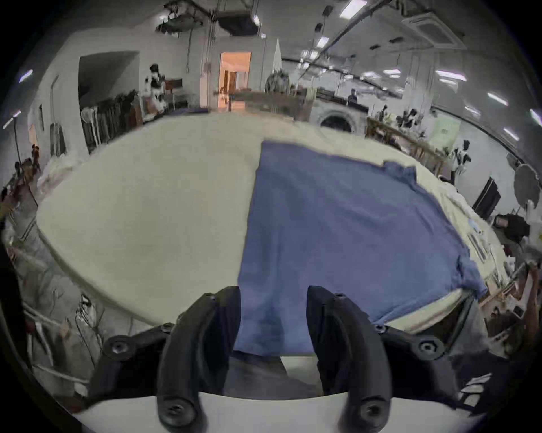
Q1. Pixel (x=341, y=221) — depth? [centimetres]
A1. About 26.5 cm

Q2. nearer the camera? pixel (x=349, y=103) or pixel (x=246, y=189)
A2. Pixel (x=246, y=189)

Q3. 200 cm: is pixel (x=327, y=120) farther than that from the camera?
A3. No

Q4. Depth to pixel (x=367, y=206), please. [centimetres]
A4. About 30.4 cm

Q5. Figure out whether pixel (x=319, y=136) or pixel (x=233, y=161) is nearer the camera.
A5. Pixel (x=233, y=161)

